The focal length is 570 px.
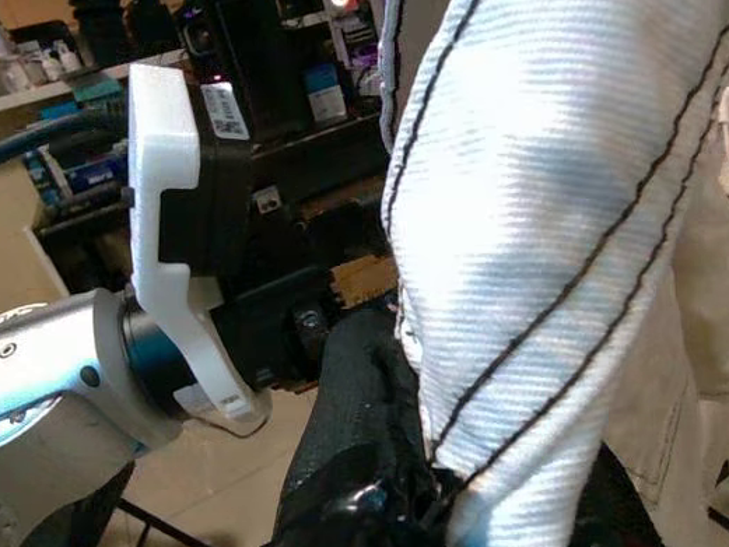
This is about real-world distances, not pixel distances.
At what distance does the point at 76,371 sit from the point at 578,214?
16.3cm

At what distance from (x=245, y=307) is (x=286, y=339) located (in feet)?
0.052

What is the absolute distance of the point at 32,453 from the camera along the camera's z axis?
0.175 metres

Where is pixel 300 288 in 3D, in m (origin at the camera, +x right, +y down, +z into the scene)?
(-0.019, 0.004, 0.169)

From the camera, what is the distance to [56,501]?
19.2 cm

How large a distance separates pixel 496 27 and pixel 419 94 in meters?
0.010

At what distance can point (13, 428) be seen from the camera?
0.170 m

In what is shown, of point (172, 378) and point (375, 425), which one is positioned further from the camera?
point (172, 378)

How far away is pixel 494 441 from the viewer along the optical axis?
0.193 ft

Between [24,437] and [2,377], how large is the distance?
21 mm

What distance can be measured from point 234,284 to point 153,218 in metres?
0.047

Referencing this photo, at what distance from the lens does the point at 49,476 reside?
184 millimetres

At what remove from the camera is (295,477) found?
0.218 feet

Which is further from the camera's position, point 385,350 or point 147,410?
point 147,410

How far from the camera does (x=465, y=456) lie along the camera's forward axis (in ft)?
0.199

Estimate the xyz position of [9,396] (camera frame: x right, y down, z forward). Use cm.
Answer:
(-10.8, 3.7, 17.3)

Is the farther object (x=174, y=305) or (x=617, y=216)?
(x=174, y=305)

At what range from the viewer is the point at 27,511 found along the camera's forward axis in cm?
19.0

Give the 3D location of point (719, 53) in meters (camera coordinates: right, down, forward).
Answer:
(0.040, -0.025, 0.062)

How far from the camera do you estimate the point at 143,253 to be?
140mm
